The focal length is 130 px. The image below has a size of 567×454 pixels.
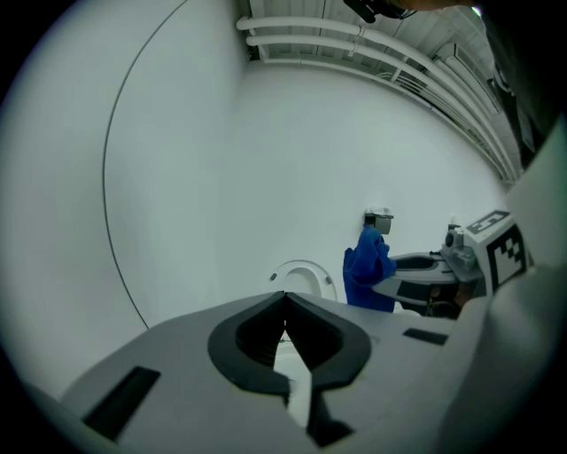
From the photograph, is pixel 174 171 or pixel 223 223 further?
pixel 223 223

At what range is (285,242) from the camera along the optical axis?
0.894 meters

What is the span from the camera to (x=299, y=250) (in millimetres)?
888

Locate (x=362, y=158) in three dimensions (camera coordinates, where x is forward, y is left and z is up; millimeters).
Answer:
(841, -591, 510)

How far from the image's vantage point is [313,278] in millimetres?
612

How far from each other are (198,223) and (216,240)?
0.269 m

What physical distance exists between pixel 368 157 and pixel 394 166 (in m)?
0.240

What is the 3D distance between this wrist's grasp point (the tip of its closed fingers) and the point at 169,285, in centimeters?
63.5

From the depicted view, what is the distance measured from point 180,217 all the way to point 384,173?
4.342 feet

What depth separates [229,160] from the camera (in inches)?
35.57

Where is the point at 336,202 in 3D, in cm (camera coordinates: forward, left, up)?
(86.5, -36.2, 16.7)

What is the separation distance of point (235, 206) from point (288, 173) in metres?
0.437

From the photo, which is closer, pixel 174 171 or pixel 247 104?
pixel 174 171

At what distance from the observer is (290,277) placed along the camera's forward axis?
0.621 meters

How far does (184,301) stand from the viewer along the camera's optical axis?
1.753ft

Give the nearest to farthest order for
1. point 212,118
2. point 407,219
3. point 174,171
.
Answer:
point 174,171
point 212,118
point 407,219

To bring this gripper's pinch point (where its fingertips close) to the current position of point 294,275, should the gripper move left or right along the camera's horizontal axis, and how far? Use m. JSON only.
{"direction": "right", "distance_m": 0.048}

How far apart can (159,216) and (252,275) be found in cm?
69.2

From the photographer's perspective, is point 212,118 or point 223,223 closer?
point 212,118

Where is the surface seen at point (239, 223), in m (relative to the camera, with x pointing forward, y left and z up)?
(0.912, 0.304, 0.029)

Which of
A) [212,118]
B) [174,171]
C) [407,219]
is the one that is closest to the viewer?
[174,171]

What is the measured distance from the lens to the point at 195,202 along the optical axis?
0.621 metres

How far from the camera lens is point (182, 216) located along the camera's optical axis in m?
0.531

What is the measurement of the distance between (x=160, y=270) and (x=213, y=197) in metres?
0.547

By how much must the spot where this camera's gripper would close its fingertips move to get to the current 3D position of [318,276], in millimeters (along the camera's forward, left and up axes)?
(496, -162, -182)

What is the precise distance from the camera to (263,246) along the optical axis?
90.4 cm

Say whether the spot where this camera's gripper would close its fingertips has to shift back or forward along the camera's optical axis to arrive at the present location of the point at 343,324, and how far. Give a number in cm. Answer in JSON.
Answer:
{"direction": "back", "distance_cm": 5.1}
